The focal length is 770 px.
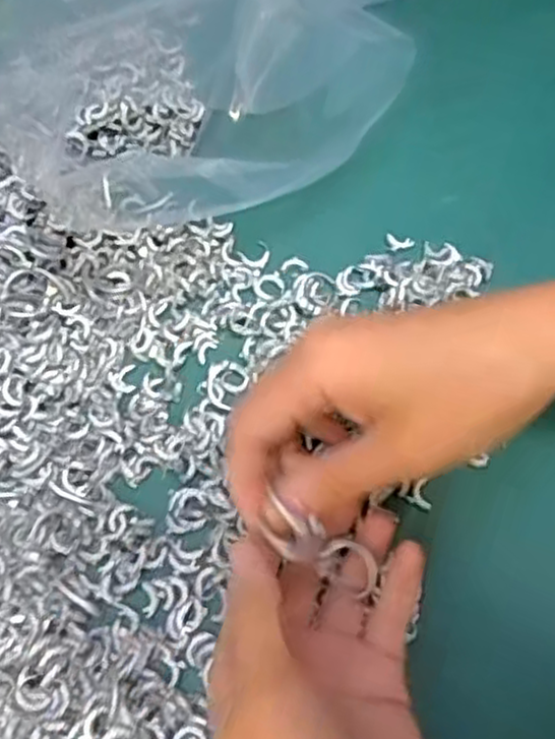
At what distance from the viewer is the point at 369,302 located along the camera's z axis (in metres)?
0.374

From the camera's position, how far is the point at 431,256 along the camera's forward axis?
1.245ft

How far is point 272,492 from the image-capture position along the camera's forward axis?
260 millimetres

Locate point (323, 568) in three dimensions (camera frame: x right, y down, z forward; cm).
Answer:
(1.8, 7.6, 29.5)

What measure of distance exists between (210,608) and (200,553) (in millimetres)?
23

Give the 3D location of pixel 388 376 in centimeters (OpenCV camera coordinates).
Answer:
(3.4, 0.2, 23.7)

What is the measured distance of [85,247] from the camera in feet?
1.247

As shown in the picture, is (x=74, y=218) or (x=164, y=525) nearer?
(x=164, y=525)

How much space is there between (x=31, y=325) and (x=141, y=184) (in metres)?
0.098

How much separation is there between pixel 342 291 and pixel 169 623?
172 millimetres

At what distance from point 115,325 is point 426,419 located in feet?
0.598

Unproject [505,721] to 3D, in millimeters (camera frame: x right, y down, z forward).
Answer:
(90, 139, 308)

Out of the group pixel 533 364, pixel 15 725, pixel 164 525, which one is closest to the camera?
pixel 533 364

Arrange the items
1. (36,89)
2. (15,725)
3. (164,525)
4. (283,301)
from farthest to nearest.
1. (36,89)
2. (283,301)
3. (164,525)
4. (15,725)

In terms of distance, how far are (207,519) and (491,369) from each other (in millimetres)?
151

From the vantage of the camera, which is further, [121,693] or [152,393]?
[152,393]

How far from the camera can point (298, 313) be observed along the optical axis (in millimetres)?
371

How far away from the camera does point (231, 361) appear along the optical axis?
0.361 meters

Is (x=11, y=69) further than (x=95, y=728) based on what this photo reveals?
Yes

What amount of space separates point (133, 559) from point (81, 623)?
3.2 centimetres

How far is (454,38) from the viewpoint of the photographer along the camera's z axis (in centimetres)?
44.3

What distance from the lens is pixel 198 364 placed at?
363 mm

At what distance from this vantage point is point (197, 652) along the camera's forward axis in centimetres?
31.3
